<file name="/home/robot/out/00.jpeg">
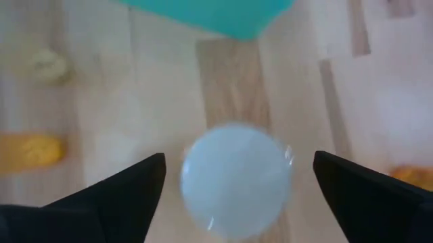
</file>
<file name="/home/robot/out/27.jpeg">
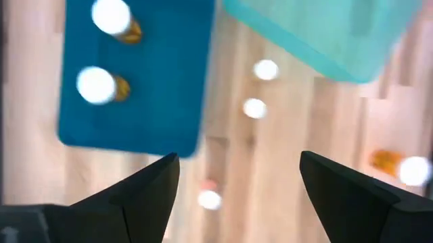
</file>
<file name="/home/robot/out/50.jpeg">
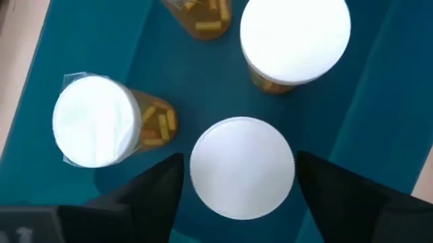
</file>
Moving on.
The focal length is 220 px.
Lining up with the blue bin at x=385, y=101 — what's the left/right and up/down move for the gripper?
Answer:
8.8cm right and 2.4cm up
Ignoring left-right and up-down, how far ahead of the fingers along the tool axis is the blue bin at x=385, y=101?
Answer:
Approximately 2.8cm
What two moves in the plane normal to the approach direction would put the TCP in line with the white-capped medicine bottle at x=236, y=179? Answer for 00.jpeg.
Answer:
0.2cm left and 0.4cm down
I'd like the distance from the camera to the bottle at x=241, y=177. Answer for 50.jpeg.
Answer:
Approximately 9.3cm
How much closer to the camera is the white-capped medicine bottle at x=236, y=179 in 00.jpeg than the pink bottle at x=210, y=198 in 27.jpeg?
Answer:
22.8cm
